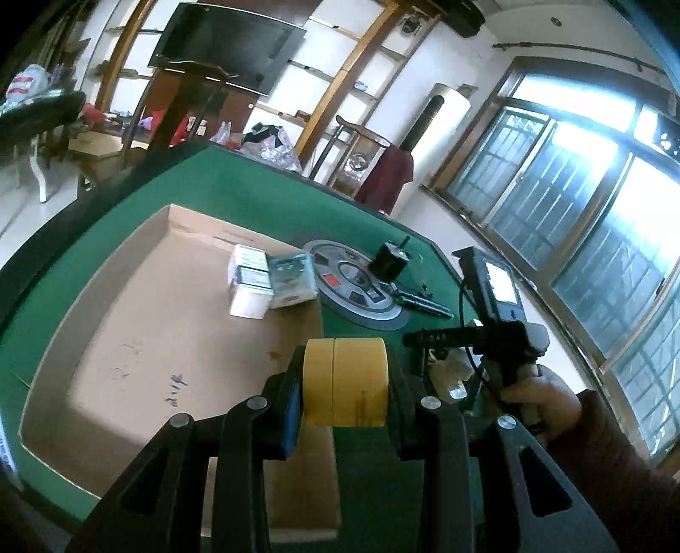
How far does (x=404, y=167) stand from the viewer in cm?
124.4

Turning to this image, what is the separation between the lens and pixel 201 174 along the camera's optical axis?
17.02 inches

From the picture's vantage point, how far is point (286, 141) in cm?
163.8

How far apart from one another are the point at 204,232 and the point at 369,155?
1.217m

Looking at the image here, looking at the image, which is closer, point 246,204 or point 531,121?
point 246,204

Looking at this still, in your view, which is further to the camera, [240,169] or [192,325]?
[240,169]

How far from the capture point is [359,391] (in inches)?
3.64

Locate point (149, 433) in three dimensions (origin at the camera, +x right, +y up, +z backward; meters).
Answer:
(-0.126, -0.095, -0.118)

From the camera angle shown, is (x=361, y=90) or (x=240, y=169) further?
(x=361, y=90)

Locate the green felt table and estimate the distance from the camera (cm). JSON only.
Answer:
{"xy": [255, 200], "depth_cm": 45.7}

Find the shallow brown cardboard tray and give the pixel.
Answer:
(106, 340)

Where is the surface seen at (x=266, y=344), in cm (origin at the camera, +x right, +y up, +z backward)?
(-6.9, -5.1, -23.0)

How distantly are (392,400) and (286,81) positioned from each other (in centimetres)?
232.2

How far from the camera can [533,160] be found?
1285 millimetres

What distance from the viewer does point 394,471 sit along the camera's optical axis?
0.197 metres

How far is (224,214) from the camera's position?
0.368 metres

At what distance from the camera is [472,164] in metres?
1.854

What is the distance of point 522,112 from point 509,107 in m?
0.138

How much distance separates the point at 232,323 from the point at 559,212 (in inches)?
68.45
